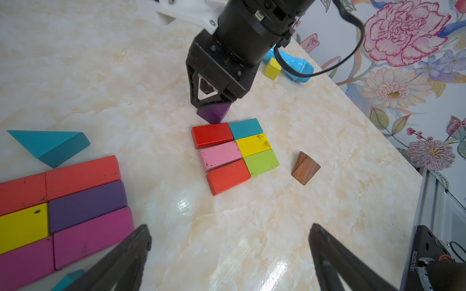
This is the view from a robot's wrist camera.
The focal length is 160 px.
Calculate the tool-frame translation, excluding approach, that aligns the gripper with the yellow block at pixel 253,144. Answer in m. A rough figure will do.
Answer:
Move the gripper 0.04 meters right and 0.04 meters down.
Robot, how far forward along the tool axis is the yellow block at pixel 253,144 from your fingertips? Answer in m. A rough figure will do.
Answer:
Something like 0.18 meters.
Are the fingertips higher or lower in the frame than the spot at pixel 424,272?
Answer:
The fingertips are higher in the frame.
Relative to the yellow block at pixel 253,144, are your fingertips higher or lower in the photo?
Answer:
In the photo, the fingertips appear lower than the yellow block at pixel 253,144.
